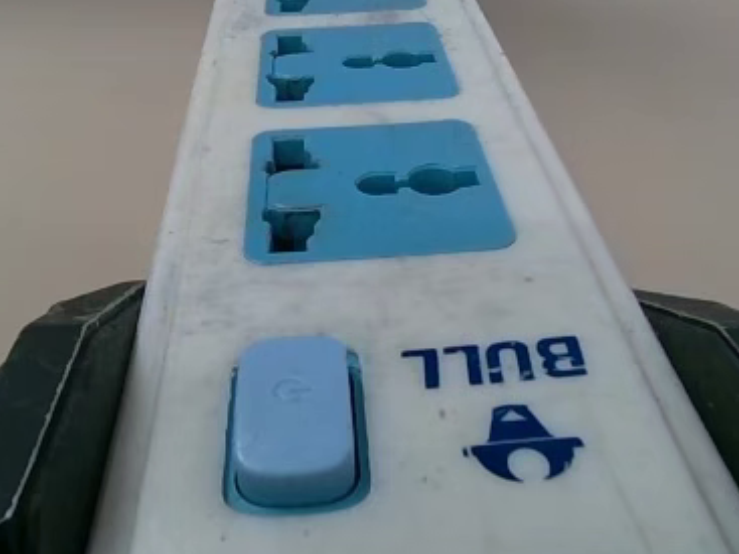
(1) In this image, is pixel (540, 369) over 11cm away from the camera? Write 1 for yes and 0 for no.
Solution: 0
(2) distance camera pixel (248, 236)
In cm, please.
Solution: 9.3
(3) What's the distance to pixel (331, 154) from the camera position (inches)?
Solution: 4.3
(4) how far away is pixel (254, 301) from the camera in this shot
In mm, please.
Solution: 83
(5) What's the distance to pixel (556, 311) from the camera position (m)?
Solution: 0.081
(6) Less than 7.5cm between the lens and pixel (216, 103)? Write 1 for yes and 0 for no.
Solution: 0
